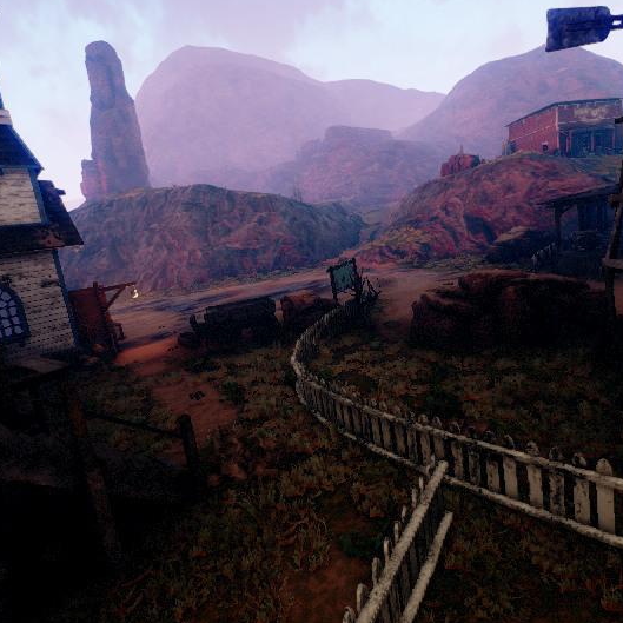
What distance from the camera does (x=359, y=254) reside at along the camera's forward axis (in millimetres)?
37111

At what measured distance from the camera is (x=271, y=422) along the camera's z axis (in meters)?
8.48

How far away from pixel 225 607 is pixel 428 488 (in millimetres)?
2635

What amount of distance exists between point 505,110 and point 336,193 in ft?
134

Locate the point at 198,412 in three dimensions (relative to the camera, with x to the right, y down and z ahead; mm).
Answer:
(-2843, 2515, 9706)

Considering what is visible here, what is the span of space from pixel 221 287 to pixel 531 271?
26066mm

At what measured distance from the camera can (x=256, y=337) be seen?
1585 centimetres

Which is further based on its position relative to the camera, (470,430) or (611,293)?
(611,293)

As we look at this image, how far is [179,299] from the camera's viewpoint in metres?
32.7

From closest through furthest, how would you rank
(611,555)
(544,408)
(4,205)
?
(611,555), (544,408), (4,205)

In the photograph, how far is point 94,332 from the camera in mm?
16773

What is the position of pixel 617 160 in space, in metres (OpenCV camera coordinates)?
(30.97, -15.32, 36.98)

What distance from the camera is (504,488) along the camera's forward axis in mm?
5605

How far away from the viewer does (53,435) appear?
31.0 ft

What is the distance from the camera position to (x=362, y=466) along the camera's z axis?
6665 millimetres

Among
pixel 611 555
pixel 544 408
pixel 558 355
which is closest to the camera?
pixel 611 555

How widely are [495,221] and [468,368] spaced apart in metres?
27.6

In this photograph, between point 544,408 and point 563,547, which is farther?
point 544,408

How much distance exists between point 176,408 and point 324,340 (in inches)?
197

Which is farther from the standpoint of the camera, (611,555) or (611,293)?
(611,293)

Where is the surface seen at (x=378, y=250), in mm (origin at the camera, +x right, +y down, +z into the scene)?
(6401, -5924, 35461)

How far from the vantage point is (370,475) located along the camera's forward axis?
20.7ft

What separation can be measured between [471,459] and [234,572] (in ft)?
11.3
